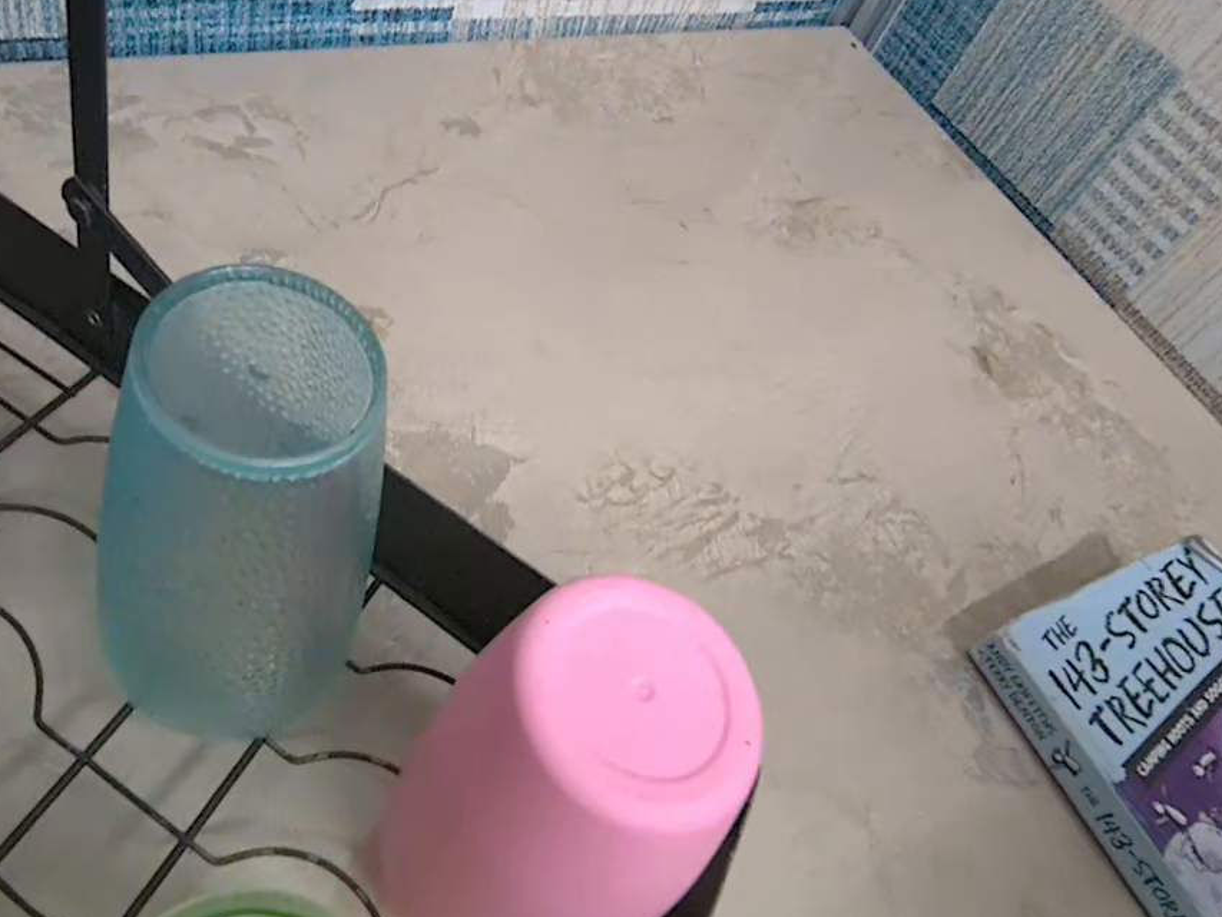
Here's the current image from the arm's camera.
Counting items across the picture from one side, which side, right or left, should you count from for the grey-teal cup at 238,507 to be counted before the opaque pink cup at 573,790?
Answer:
left
If the grey-teal cup at 238,507 were turned to face away from the opaque pink cup at 573,790, which way would it face in the image, right or left?
Answer:
left
If the photo is cropped starting at the lower edge, would the grey-teal cup at 238,507 be removed before the opaque pink cup at 573,790?
Answer:
no
